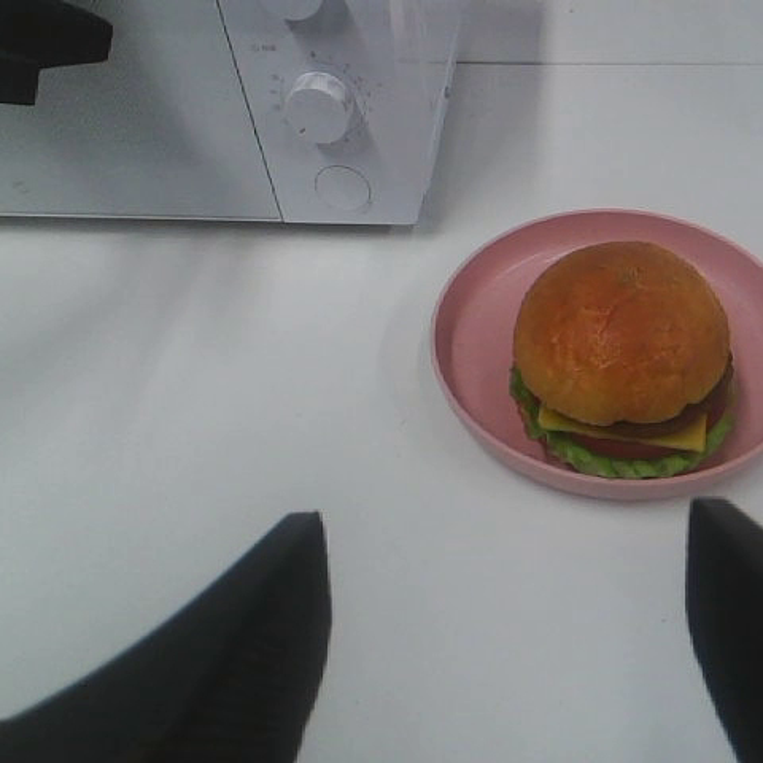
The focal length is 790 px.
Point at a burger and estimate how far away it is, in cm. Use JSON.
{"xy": [620, 374], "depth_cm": 34.7}
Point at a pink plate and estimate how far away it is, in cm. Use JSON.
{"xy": [480, 301], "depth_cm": 48.6}
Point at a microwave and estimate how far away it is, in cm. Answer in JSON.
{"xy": [194, 110], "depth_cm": 47.3}
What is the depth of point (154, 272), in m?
0.525
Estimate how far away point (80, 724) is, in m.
0.071
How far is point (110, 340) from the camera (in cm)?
48.5
